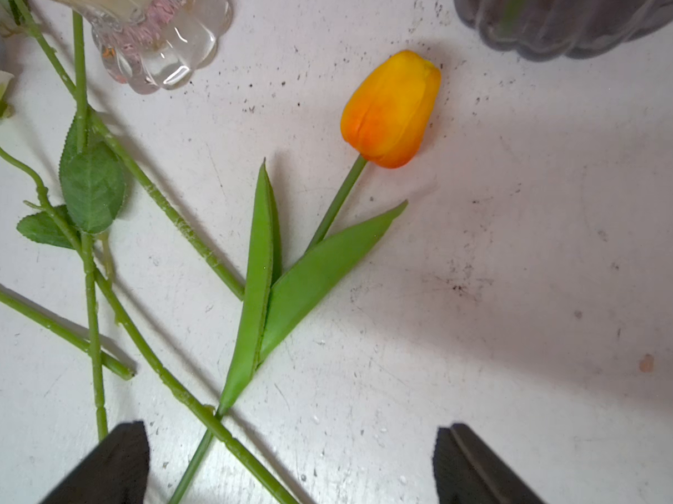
* **TCP correction for the orange tulip:** right by 3.7cm, up by 6.2cm
* **range to the orange tulip:** 15.1cm
